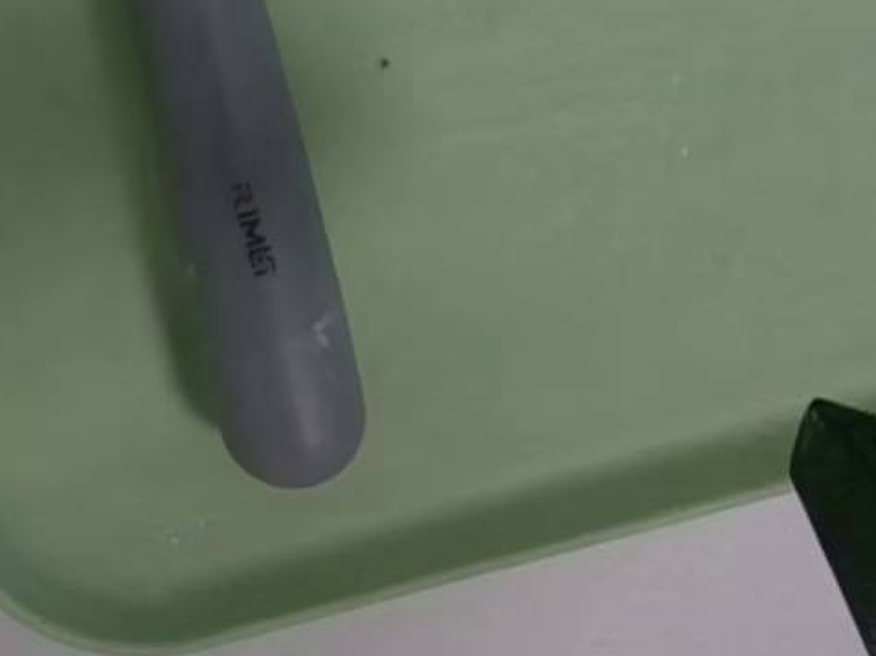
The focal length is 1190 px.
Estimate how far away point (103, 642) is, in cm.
21.1
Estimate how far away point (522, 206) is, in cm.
18.9
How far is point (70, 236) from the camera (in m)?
0.185
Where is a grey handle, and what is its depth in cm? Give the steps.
Location: (254, 245)
Endpoints: (175, 222), (315, 190)
Apparent size = sqrt((315 - 175)**2 + (222 - 190)**2) = 144 px
True size ~ 2.0 cm
Distance from the camera = focal length * true size / apparent size = 1190 * 2.0 / 144 = 16.5 cm
